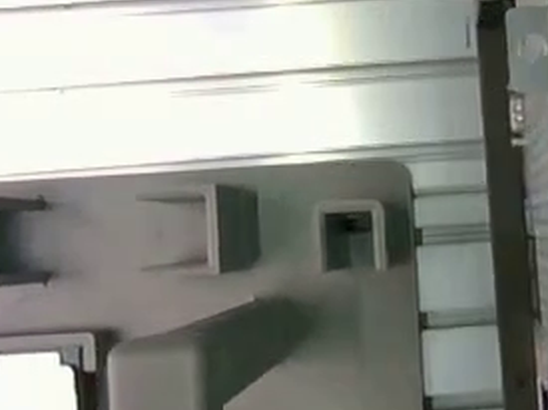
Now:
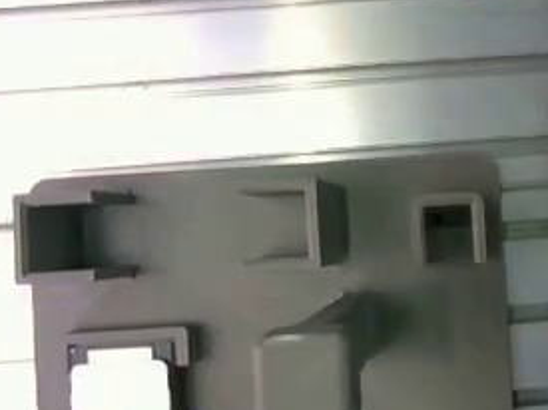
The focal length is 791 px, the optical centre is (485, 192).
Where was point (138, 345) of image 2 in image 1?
[45, 350]
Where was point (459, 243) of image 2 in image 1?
[364, 250]
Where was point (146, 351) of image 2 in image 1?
[53, 356]
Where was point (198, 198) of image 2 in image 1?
[109, 203]
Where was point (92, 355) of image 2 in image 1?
out of view
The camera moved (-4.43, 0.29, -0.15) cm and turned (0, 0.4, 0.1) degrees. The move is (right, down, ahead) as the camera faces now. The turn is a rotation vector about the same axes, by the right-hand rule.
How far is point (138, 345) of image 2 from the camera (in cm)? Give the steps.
In image 1: (45, 350)
Lens distortion: small
Without the rotation = (45, 350) rotated by (0, -0.4, -0.1) degrees = (38, 351)
Parallax in x = 38 - 138 = -100 px
Pixels from centre = 38 - 485 = -447 px
Depth = (focal length * move right - pixels from centre * move ahead) / parallax = (791 * (-4.43) - (-447) * (-0.15)) / (-100) = (-3504.13 - 67.05) / (-100) = -3571.18 / (-100) = 35.7 cm
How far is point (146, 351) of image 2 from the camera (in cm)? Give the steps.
In image 1: (53, 356)
Lens distortion: too large to triangulate
Depth by eye ~ 34.9 cm
